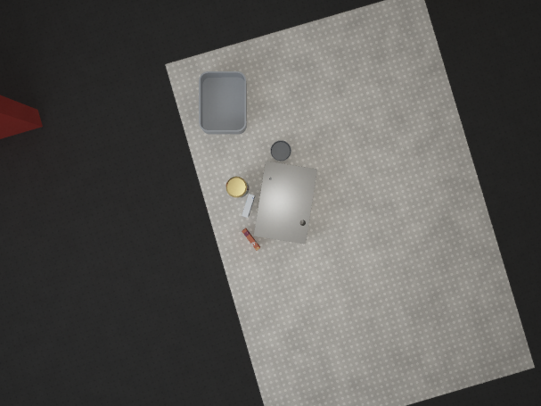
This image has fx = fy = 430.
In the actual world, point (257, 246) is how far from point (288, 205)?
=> 0.14 m
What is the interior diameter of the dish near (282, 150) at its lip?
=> 0.05 m
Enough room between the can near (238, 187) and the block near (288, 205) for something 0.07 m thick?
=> No
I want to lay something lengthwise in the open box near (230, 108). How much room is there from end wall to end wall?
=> 0.15 m
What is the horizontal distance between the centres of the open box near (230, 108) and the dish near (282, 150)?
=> 0.20 m
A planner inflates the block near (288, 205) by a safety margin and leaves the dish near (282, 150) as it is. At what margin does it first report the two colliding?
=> 0.01 m
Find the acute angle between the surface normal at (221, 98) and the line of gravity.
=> 0°
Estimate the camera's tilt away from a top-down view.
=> 1°
